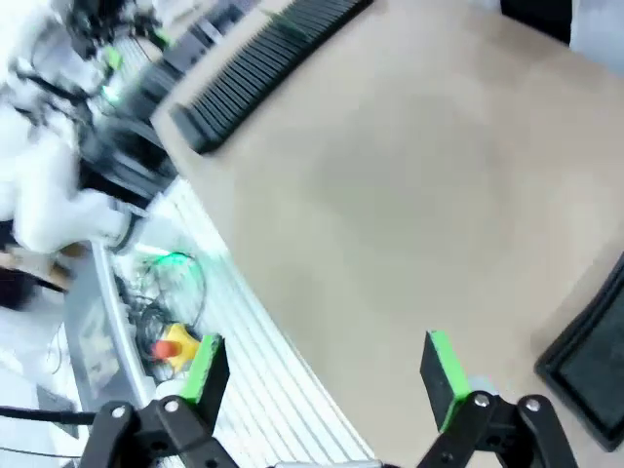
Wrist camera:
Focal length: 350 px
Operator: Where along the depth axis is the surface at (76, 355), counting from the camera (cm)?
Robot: 87.6
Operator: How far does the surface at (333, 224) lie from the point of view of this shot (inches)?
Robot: 18.4
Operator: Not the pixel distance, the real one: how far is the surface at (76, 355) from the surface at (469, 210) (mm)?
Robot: 1116
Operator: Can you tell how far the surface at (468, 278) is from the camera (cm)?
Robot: 36.3
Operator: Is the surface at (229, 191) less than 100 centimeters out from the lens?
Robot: Yep
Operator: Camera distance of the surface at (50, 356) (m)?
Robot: 1.010
